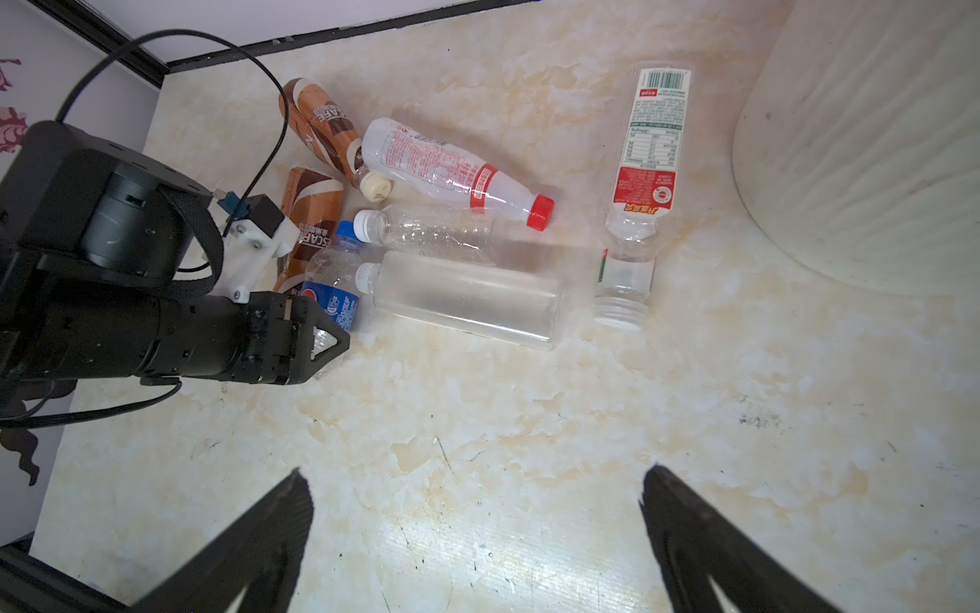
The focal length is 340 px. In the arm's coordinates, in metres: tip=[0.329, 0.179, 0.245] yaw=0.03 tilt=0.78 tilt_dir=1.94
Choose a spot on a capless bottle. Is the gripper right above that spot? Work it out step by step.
Capless bottle: at (647, 159)
Where the gripper would land: (552, 419)
Error right in the image ≈ 0.091 m
Error up in the image ≈ 0.186 m
Image right, in the arm's axes = (cos(yaw), sin(yaw)) = (cos(0.03), sin(0.03)) = (1.000, 0.030)
Image up, in the arm's axes = (-sin(yaw), cos(yaw)) = (-0.030, 1.000)
Move = error right · image right + error up · image up = 0.091 · (1.000, 0.030) + 0.186 · (-0.030, 1.000) = (0.085, 0.189) m
New position = tip + move = (0.329, 0.179) + (0.085, 0.189) = (0.414, 0.368) m
Length of the move = √(0.085² + 0.189²) = 0.207 m
Lined up (within 0.02 m)? 0.207 ≥ 0.02, so no
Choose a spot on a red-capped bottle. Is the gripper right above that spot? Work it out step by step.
Red-capped bottle: at (450, 170)
Where the gripper would land: (552, 419)
Error right in the image ≈ -0.077 m
Error up in the image ≈ 0.212 m
Image right, in the arm's axes = (cos(yaw), sin(yaw)) = (cos(0.03), sin(0.03)) = (1.000, 0.030)
Image up, in the arm's axes = (-sin(yaw), cos(yaw)) = (-0.030, 1.000)
Move = error right · image right + error up · image up = -0.077 · (1.000, 0.030) + 0.212 · (-0.030, 1.000) = (-0.083, 0.210) m
New position = tip + move = (0.329, 0.179) + (-0.083, 0.210) = (0.246, 0.389) m
Length of the move = √((-0.083)² + 0.210²) = 0.226 m
Lined up (within 0.02 m)? 0.226 ≥ 0.02, so no
